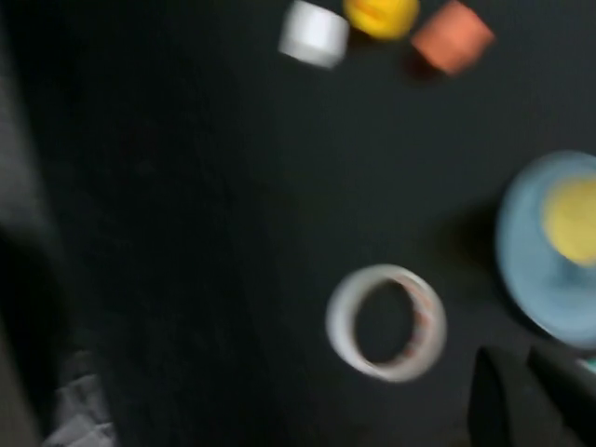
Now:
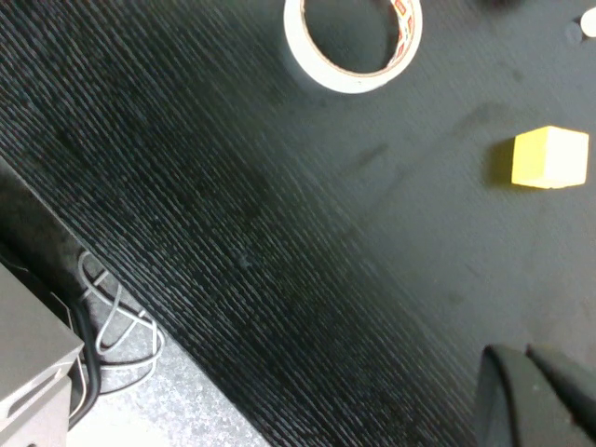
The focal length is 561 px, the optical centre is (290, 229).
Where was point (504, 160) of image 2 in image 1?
out of view
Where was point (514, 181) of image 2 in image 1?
out of view
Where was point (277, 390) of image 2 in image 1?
out of view
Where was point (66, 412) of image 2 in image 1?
out of view
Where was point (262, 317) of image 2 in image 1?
out of view
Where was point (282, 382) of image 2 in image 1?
out of view
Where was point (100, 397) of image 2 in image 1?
out of view
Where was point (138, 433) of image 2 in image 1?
out of view
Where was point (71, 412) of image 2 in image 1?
out of view
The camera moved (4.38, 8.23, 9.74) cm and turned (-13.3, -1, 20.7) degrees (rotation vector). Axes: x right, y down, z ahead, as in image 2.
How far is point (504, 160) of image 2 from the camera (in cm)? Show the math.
Same point in image 1: out of view, so can't triangulate
Depth ~ 43.9 cm
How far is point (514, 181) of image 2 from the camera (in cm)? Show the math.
Same point in image 1: out of view, so can't triangulate
Depth ~ 43.8 cm
